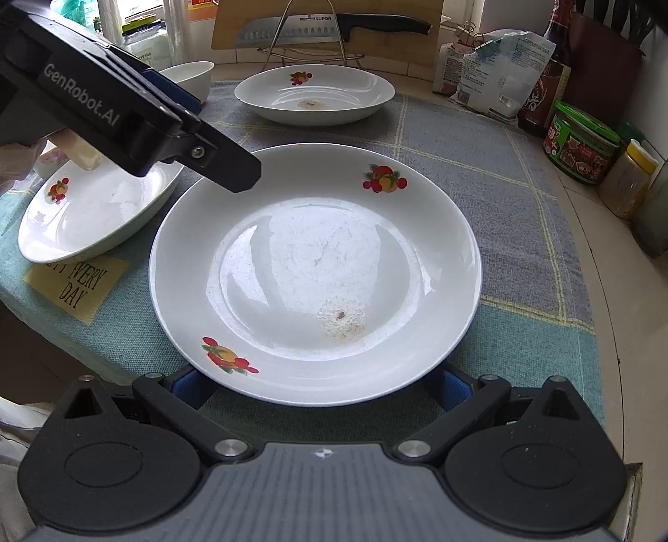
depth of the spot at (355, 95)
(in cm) 32.8 centimetres
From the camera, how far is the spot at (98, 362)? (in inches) 5.8 inches
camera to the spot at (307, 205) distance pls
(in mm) 206 millimetres
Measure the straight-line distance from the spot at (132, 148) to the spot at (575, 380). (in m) 0.242 metres
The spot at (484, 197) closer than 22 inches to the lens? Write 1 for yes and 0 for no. 1
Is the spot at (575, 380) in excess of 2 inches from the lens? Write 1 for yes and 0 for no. 1
